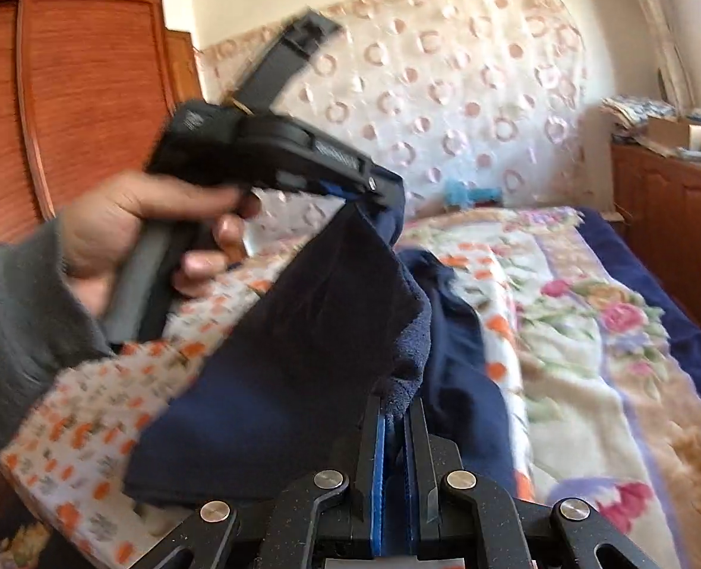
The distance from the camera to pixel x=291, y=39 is 18.0 centimetres.
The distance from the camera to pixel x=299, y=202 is 229.9 centimetres.
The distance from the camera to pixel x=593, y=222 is 110.1 centimetres.
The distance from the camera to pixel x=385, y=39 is 172.9 centimetres.
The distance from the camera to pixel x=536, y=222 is 123.1 centimetres.
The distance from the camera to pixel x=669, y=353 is 48.2 centimetres.
